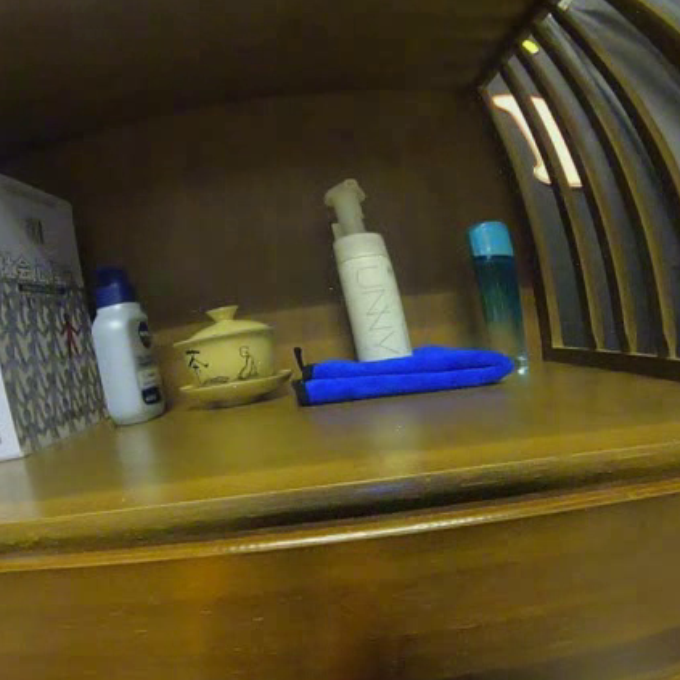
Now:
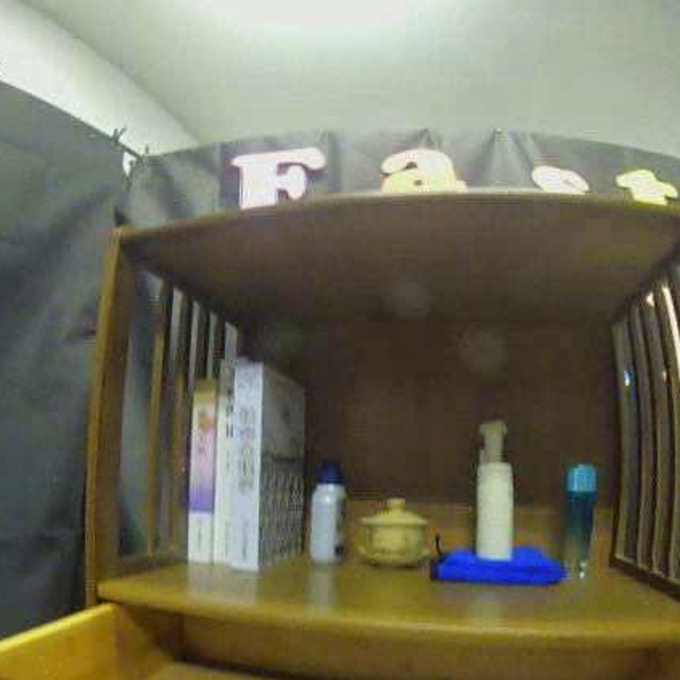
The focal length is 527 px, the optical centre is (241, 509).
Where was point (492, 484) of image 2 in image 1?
[360, 261]
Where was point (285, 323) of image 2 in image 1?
[40, 150]
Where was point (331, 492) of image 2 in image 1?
[119, 314]
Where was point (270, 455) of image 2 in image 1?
[10, 282]
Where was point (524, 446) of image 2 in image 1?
[394, 224]
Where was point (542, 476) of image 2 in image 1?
[426, 259]
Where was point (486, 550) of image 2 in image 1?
[374, 351]
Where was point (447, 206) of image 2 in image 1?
out of view
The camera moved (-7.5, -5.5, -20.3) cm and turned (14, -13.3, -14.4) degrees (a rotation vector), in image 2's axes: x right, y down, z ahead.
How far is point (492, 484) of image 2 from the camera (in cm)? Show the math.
Match in image 1: (360, 261)
Lens distortion: too large to triangulate
Depth ≈ 56.5 cm
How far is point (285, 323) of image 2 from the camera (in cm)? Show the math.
Match in image 1: (40, 150)
Lens distortion: too large to triangulate
Depth ≈ 70.5 cm
